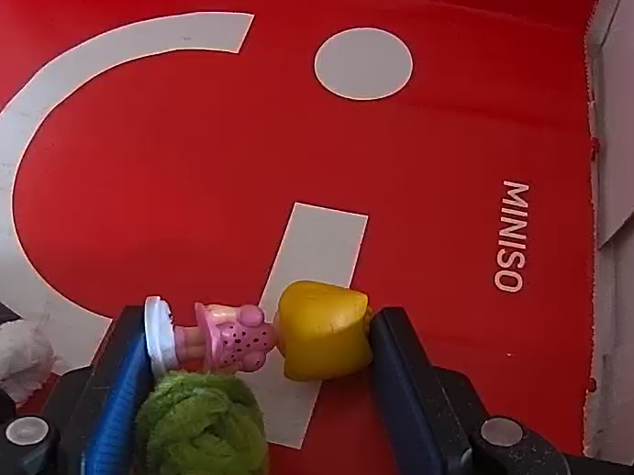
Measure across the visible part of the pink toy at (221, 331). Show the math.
Actual size ≈ 2.7 cm
Edges: (145, 337), (274, 328)
Apparent size = √((274 - 145)² + (337 - 328)²) = 129 px
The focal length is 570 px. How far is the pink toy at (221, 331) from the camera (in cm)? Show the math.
Distance = focal length · actual size / apparent size = 570 · 2.7 / 129 = 11.9 cm
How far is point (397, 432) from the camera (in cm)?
9.3
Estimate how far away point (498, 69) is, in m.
0.174
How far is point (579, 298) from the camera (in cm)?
12.7
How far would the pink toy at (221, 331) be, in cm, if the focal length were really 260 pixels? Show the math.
Distance = focal length · actual size / apparent size = 260 · 2.7 / 129 = 5.4 cm
